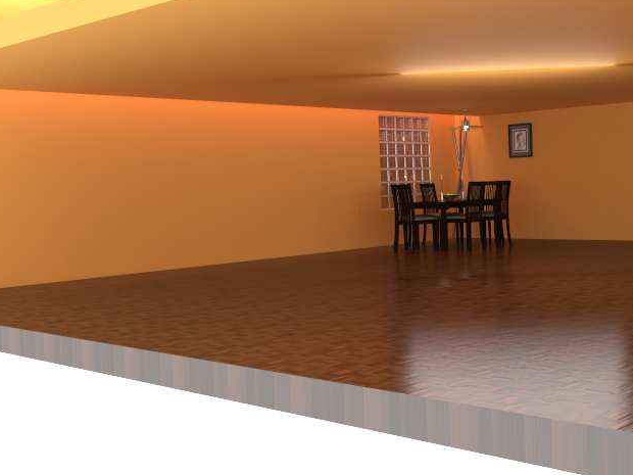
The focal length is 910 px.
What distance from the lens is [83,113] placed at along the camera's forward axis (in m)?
8.70

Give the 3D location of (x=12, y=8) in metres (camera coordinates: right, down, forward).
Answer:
(-2.73, -2.06, 8.18)

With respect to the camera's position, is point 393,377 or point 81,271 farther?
point 81,271

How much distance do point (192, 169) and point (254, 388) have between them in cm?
582

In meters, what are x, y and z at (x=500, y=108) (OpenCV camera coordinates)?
(2.35, -1.64, 11.40)

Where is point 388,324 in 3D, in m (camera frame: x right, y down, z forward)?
(0.41, 0.49, 5.18)

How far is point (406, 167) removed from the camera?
480 inches

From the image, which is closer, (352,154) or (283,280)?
(283,280)

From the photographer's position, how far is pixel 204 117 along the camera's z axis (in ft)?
31.9

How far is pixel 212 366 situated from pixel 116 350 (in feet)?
2.64

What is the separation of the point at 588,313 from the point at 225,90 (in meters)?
4.26

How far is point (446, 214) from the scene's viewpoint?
34.3 feet

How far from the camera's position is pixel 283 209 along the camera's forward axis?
1057 centimetres

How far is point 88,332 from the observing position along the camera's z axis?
5.33m

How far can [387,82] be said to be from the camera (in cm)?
804

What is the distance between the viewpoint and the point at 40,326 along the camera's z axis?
566 centimetres

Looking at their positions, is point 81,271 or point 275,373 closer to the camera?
point 275,373

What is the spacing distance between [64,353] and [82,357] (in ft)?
0.60

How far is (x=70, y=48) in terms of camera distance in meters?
5.66

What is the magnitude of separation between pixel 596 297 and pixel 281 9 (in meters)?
2.90

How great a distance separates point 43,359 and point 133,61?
7.10ft

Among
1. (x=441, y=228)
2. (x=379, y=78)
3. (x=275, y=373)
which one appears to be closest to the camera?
(x=275, y=373)

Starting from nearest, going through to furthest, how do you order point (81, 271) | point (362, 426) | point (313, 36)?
1. point (362, 426)
2. point (313, 36)
3. point (81, 271)
